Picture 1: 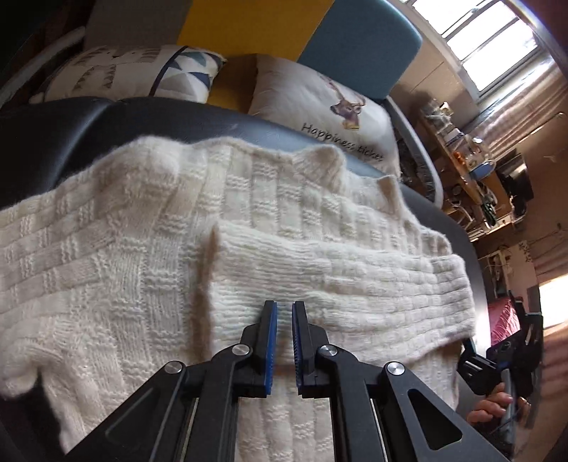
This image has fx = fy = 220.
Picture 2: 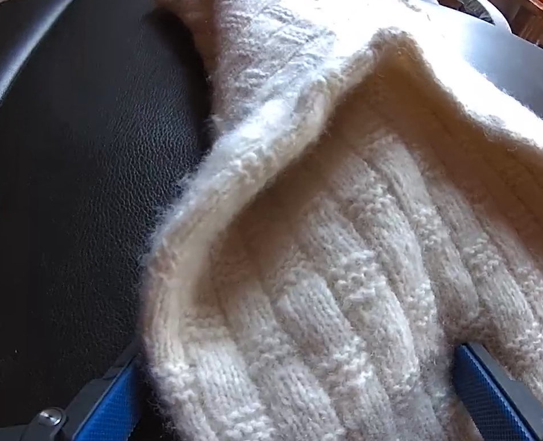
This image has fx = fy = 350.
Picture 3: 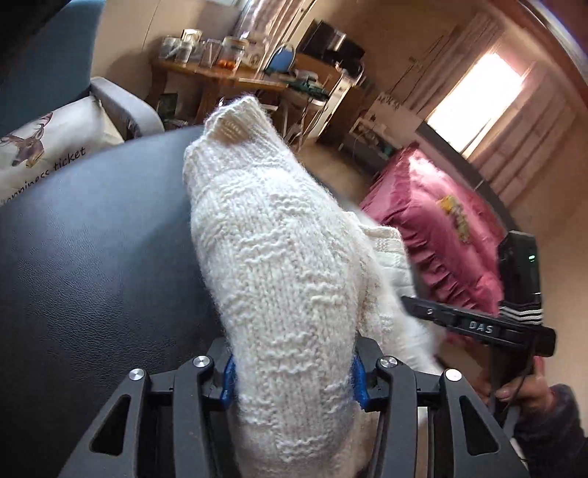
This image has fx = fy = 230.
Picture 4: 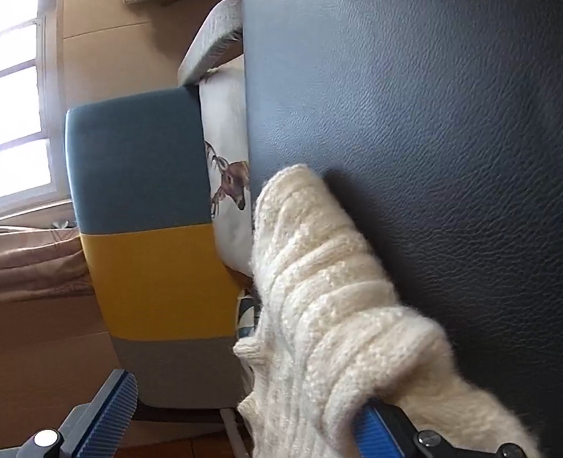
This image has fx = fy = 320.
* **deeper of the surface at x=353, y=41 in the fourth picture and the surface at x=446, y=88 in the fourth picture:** The surface at x=353, y=41 in the fourth picture.
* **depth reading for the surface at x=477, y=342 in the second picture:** 9.9 cm.
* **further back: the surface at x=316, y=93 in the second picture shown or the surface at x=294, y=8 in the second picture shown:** The surface at x=294, y=8 in the second picture shown.
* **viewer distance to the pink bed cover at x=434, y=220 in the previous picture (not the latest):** 63.6 cm.
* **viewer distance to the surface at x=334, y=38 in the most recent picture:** 14.4 cm.
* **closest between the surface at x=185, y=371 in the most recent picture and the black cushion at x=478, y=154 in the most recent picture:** The black cushion at x=478, y=154 in the most recent picture.
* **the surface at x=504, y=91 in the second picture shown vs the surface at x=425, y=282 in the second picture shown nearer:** The surface at x=425, y=282 in the second picture shown.
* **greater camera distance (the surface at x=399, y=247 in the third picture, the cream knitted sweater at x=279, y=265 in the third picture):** The surface at x=399, y=247 in the third picture.
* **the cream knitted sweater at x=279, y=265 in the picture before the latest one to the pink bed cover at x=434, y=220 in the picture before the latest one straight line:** 73.3 cm.
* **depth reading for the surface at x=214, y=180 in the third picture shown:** 10.8 cm.
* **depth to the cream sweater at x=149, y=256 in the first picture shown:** 10.8 cm.
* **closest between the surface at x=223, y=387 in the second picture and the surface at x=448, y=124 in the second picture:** The surface at x=223, y=387 in the second picture.
